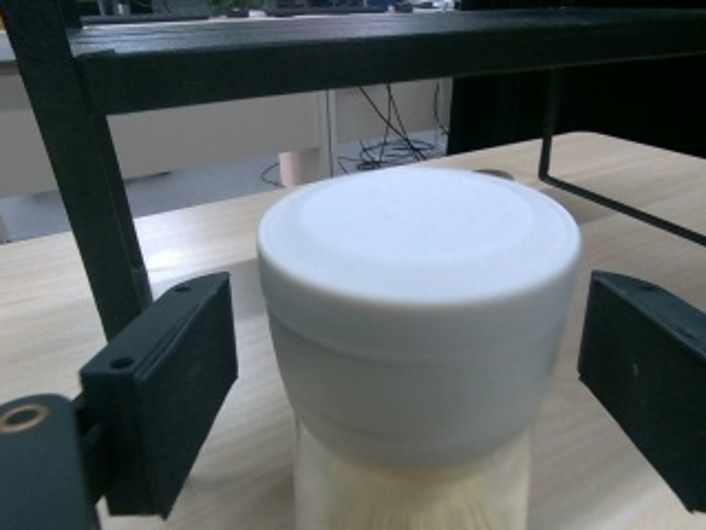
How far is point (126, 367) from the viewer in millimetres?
64

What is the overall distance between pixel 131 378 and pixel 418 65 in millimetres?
138

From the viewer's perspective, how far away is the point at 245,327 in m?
0.263

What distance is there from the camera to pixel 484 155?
1.751 ft

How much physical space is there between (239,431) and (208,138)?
1.258 metres

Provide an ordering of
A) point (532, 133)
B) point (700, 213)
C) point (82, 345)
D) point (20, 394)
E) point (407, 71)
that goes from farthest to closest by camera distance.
point (532, 133) → point (700, 213) → point (82, 345) → point (20, 394) → point (407, 71)

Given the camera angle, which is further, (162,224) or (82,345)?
(162,224)

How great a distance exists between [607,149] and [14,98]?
4.078 feet

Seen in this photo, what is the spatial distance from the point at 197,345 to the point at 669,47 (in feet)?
0.752

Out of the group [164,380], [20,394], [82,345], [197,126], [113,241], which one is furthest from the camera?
[197,126]

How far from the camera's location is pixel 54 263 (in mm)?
340

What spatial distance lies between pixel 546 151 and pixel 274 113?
1.051 meters

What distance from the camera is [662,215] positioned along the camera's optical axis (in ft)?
1.238

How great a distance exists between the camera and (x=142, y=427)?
6.4 cm

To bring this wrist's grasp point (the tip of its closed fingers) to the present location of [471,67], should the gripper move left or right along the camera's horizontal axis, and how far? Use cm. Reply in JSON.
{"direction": "right", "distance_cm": 2.8}

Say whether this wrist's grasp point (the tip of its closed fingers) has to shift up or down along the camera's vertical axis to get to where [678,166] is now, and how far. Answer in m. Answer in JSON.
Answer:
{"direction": "up", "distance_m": 0.109}

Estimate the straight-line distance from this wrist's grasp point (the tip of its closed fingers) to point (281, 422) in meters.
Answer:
0.116

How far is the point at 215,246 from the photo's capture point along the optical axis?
35.3 cm

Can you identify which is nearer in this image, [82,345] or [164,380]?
[164,380]

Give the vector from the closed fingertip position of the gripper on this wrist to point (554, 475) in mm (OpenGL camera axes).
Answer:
(61, -72, -62)

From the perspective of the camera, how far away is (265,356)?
241 millimetres

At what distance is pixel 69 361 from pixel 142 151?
3.815 ft

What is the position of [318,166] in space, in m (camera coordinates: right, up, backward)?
(-0.108, 0.314, -1.533)

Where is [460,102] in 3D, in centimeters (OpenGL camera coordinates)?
(30.7, 46.5, -135.6)

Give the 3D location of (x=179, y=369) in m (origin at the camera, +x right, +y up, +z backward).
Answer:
(-0.026, -0.016, -0.074)

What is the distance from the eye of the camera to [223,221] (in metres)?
0.391
